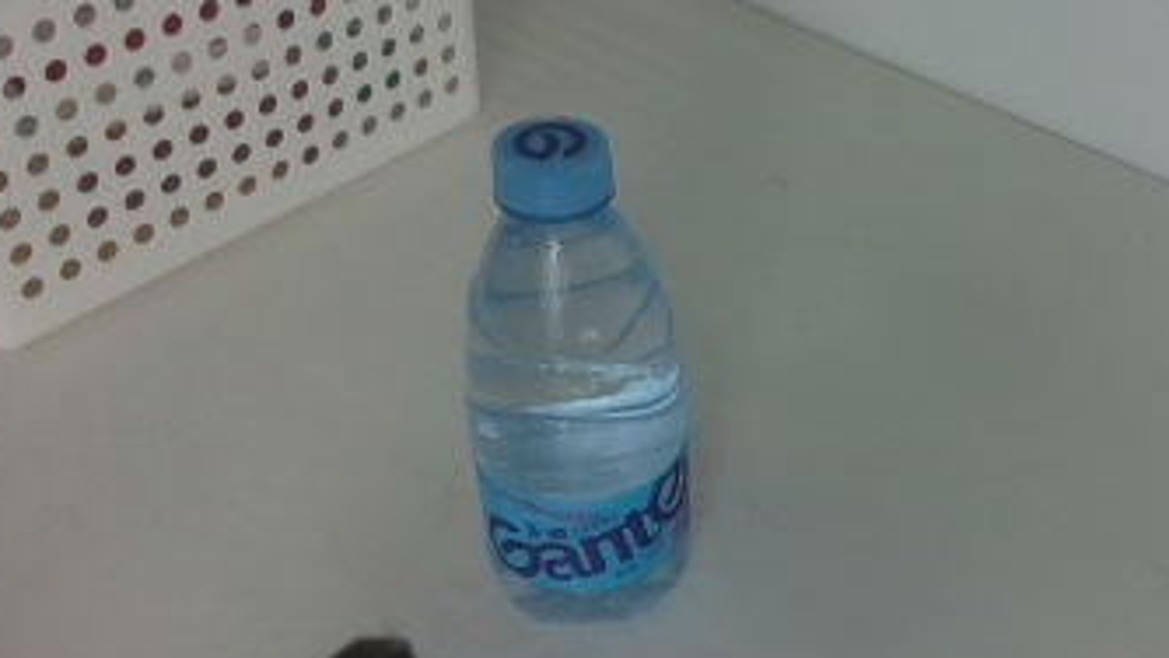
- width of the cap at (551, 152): 30 mm.
